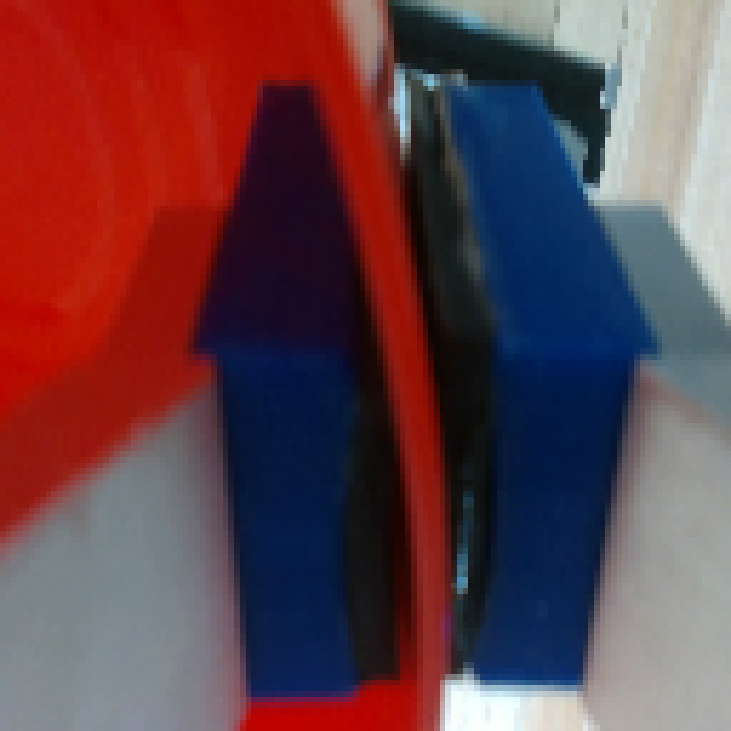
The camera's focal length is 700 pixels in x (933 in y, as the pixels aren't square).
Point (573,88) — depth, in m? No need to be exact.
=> It's about 0.28 m away.
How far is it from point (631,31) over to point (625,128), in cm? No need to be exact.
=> Looks like 3 cm.
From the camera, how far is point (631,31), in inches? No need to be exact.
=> 12 in.
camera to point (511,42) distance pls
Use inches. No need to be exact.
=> About 11 in.
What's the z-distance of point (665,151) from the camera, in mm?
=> I'd estimate 310 mm.
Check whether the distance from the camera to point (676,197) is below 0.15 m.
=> No.
